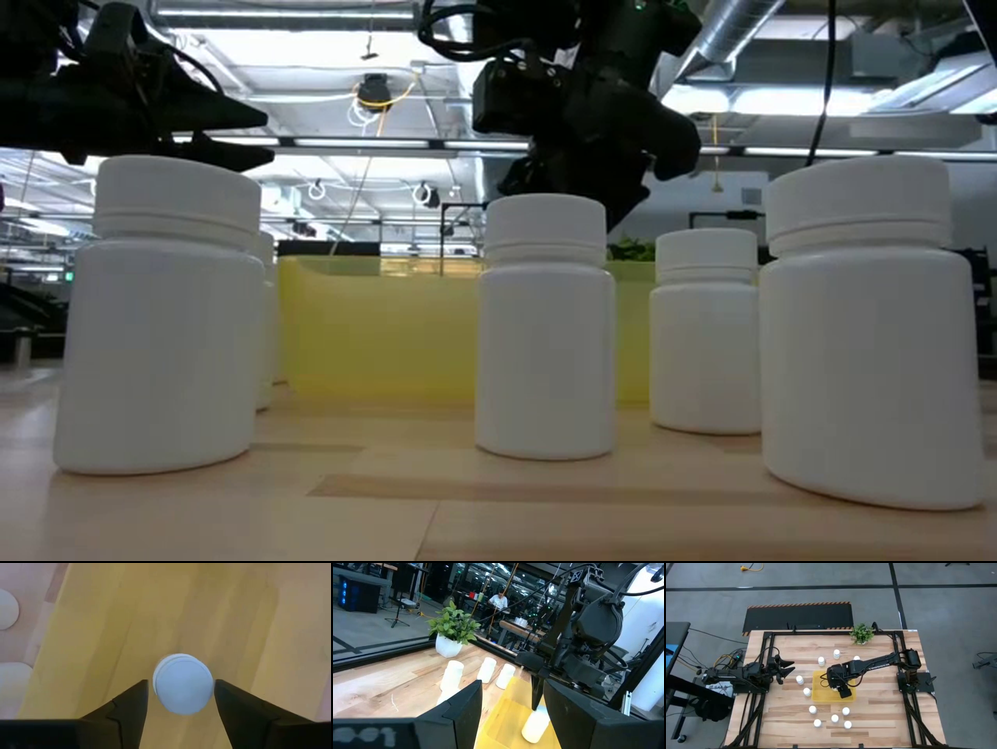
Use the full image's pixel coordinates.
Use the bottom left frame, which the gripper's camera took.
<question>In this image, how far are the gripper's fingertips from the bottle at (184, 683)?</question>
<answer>0.009 meters</answer>
